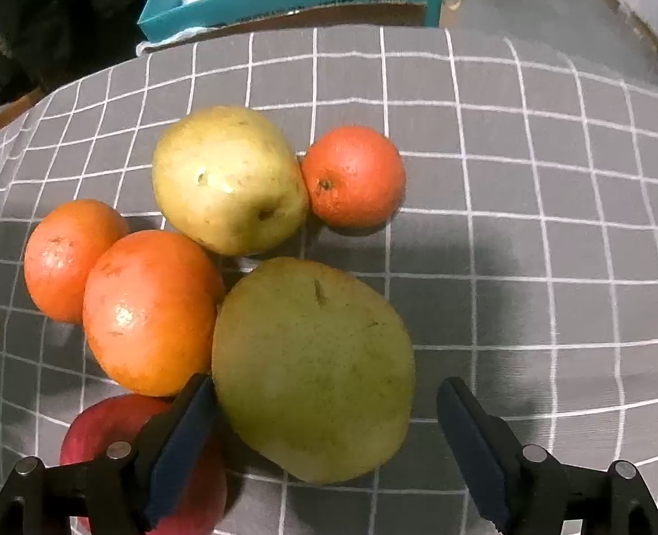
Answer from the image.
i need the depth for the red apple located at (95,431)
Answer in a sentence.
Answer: I'd estimate 9.0 cm.
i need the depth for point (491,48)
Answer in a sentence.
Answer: I'd estimate 16.5 cm.
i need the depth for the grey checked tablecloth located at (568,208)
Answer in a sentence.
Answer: I'd estimate 15.2 cm.
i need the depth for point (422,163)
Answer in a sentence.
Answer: I'd estimate 16.9 cm.
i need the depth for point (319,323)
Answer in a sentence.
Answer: I'd estimate 9.4 cm.
